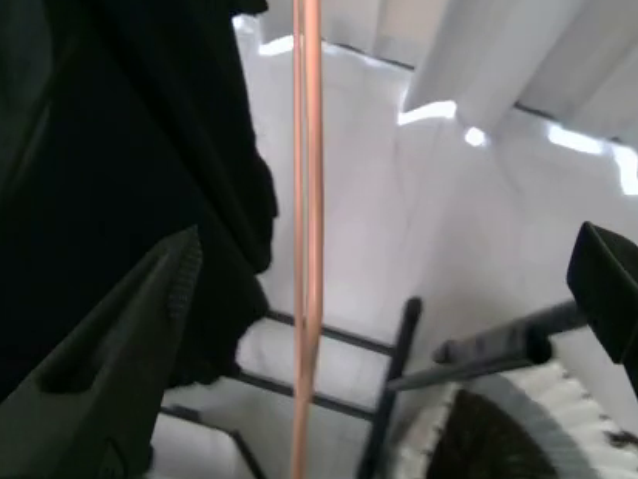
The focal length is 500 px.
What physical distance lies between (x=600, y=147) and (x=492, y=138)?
0.928 ft

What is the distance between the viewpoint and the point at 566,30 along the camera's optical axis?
96.2 cm

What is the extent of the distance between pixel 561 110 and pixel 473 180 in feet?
0.89

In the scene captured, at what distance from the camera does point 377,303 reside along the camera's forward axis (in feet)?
3.65

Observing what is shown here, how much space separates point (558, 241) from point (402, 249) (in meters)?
0.38

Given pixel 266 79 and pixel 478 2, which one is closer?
pixel 478 2

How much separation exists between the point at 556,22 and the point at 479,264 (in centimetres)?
52.5

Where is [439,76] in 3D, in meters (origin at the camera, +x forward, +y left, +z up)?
(1.130, -0.276, 0.370)

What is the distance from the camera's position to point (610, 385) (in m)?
1.06

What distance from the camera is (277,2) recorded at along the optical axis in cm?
118.6

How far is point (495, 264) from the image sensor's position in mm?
1141

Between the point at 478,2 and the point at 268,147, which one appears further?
the point at 268,147

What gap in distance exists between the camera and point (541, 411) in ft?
2.55

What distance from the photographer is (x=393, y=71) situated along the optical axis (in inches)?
50.56

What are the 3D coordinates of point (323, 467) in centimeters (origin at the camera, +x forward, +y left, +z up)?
(100.8, -1.1, -46.4)

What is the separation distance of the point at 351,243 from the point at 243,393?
402 millimetres

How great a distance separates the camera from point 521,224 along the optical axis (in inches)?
46.05

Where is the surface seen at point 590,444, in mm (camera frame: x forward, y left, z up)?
(695, -396, -298)

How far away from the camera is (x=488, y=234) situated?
116.1 centimetres

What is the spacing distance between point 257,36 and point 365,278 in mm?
677
